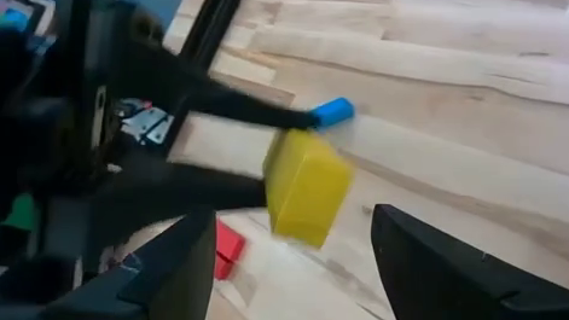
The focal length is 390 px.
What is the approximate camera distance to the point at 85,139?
13.8 centimetres

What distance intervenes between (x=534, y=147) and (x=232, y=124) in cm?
36.7

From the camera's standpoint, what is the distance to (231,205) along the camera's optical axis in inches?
5.83

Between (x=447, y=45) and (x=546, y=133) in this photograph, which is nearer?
(x=546, y=133)

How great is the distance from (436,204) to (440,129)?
0.071m

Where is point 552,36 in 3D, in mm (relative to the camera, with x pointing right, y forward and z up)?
(227, 339, 104)

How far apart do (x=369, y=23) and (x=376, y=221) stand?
406 mm

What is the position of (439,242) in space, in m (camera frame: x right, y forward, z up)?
(0.032, 0.083, -0.017)

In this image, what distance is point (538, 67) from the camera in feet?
1.114

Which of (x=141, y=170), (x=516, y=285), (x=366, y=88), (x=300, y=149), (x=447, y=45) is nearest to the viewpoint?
(x=516, y=285)

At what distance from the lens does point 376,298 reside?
366 millimetres

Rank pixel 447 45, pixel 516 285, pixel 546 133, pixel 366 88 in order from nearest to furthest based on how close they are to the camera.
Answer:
pixel 516 285, pixel 546 133, pixel 447 45, pixel 366 88

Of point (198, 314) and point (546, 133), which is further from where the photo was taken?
point (546, 133)

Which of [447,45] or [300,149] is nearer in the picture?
[300,149]

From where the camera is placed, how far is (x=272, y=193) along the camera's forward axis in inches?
4.95

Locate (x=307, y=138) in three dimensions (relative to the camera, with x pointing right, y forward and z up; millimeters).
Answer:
(7, 120, 7)

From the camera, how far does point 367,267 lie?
38.0cm

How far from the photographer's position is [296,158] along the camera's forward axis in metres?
0.113

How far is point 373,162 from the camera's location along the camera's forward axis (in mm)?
408

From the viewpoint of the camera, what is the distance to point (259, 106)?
14.4 cm

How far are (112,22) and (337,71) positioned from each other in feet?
1.219

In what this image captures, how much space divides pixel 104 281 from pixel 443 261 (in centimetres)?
6.0

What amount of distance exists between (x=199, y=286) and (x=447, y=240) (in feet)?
0.176
